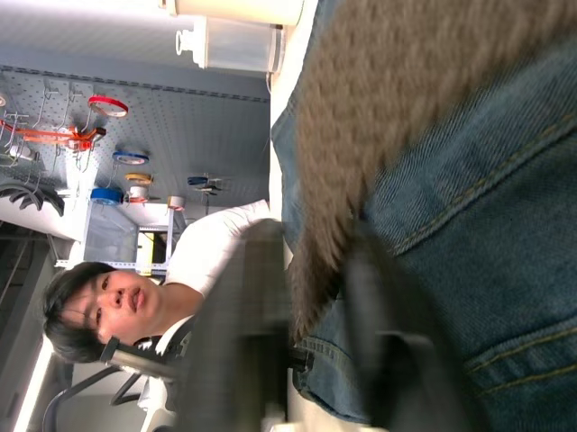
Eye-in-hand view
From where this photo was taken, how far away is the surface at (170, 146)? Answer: The camera sees the surface at (170, 146) at a depth of 107.1 centimetres.
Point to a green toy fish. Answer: There isn't a green toy fish in this view.
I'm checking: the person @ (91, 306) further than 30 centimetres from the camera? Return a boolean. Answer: true
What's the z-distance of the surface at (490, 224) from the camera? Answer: In camera coordinates, the surface at (490, 224) has a depth of 11.7 centimetres.
